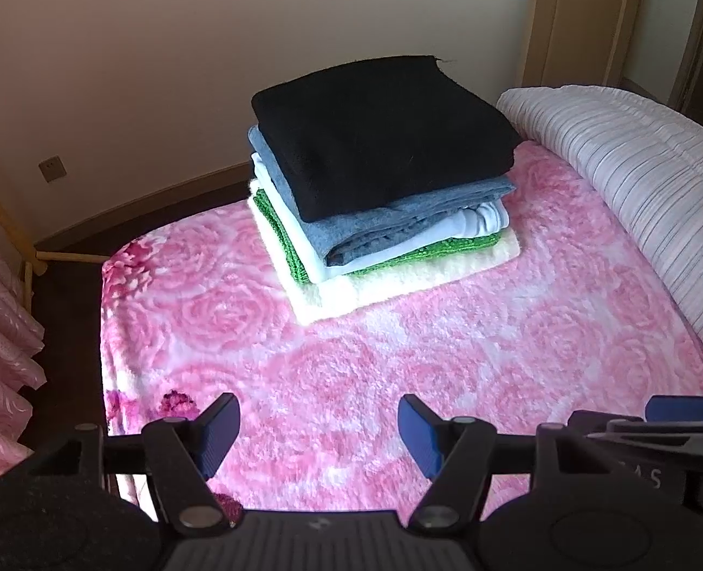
The distance between the lens and pixel (242, 197) is 133.5 centimetres.
The distance between the lens and pixel (168, 119) is 111.4 centimetres.
The distance between the lens and pixel (503, 391) is 41.9 centimetres.
The distance between the lens and pixel (618, 67) is 147.8 centimetres.
The distance between the lens and pixel (399, 164) is 36.2 centimetres.
